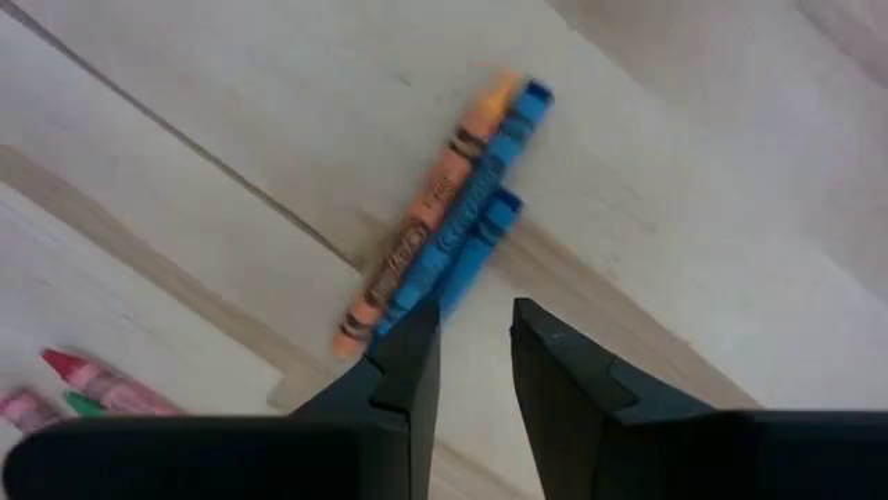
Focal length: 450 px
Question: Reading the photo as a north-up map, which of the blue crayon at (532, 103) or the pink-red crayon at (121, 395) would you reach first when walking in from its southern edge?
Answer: the pink-red crayon

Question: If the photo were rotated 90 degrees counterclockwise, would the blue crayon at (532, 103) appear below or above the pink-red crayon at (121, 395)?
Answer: above

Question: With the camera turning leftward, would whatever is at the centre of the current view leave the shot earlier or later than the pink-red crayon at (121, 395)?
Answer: earlier

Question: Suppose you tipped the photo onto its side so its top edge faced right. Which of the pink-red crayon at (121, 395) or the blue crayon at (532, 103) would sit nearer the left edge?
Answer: the pink-red crayon

